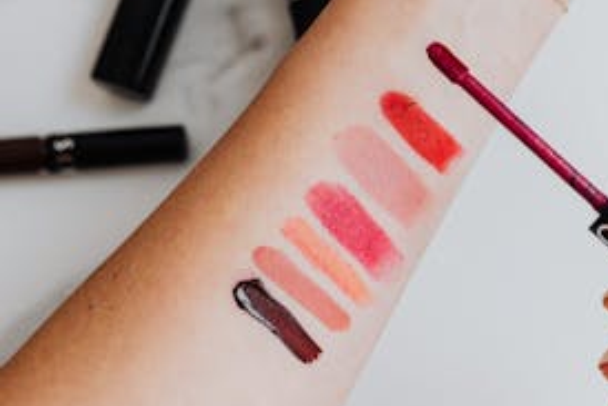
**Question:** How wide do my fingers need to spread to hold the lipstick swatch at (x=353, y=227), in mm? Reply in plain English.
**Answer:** 11 millimetres wide.

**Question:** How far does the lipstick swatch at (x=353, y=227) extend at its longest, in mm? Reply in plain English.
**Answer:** That's around 33 millimetres.

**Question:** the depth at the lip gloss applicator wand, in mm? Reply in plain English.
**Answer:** About 602 millimetres.

